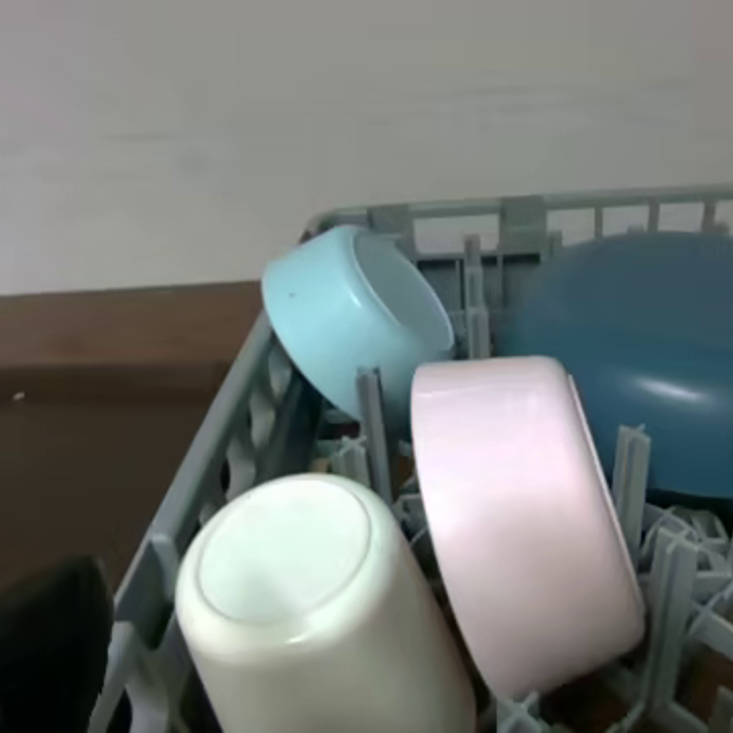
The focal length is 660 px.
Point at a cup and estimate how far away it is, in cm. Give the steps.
Location: (298, 591)
Edges: (176, 603), (434, 603)
Span in pixels = 434 - 176 = 258 px
Actual span ≈ 6.4 cm
Distance from the camera = focal length × actual span / span in pixels = 660 × 6.4 / 258 = 16.4 cm
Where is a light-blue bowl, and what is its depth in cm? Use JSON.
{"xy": [361, 316], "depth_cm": 32.1}
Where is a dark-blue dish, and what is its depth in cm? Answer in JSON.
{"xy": [699, 367], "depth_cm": 27.4}
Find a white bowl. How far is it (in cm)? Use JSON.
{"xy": [524, 518], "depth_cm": 18.0}
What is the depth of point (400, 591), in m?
0.16
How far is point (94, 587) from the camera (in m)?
0.09
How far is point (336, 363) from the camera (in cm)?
32.2
